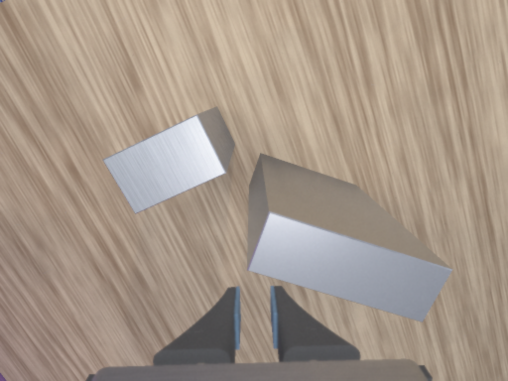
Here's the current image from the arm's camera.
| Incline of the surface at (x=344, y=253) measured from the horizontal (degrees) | 0 |
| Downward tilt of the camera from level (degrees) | 73 |
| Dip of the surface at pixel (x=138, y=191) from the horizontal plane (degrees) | 0 |
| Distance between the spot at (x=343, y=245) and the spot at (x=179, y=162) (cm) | 13 |
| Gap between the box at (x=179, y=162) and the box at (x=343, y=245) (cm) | 3 |
